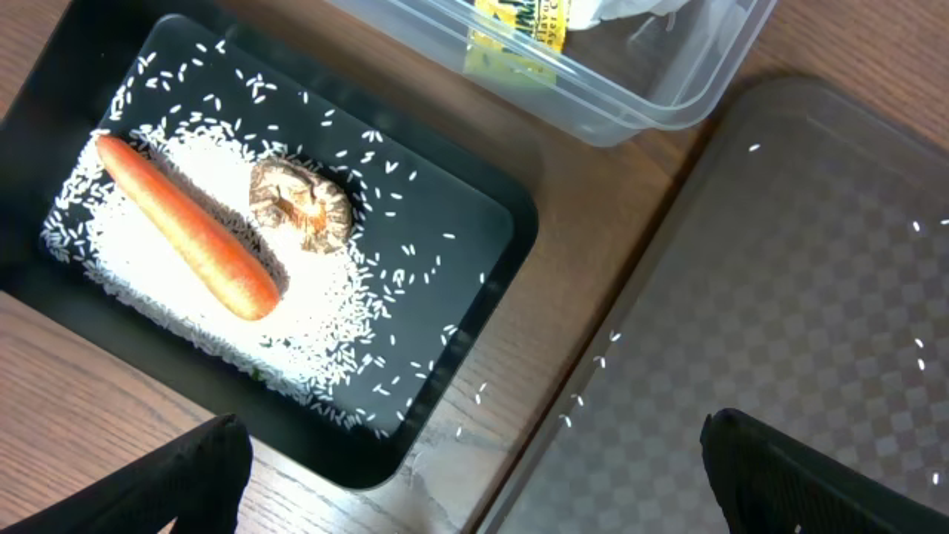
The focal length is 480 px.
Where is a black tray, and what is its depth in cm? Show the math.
Position in the image: (104, 30)
Endpoints: (155, 377), (330, 74)
Apparent span = sqrt((330 - 155)^2 + (377 - 74)^2) = 350 px
Actual span ≈ 20.2 cm
Depth = focal length * actual span / apparent span = 480 * 20.2 / 350 = 27.7 cm
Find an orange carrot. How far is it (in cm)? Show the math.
Position in the image: (229, 269)
Endpoints: (97, 139), (270, 312)
Apparent span = sqrt((270 - 97)^2 + (312 - 139)^2) = 245 px
Actual span ≈ 13.9 cm
Depth = focal length * actual span / apparent span = 480 * 13.9 / 245 = 27.2 cm
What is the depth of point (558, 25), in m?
0.262
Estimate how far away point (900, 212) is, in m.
0.289
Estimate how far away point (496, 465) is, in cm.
29.7
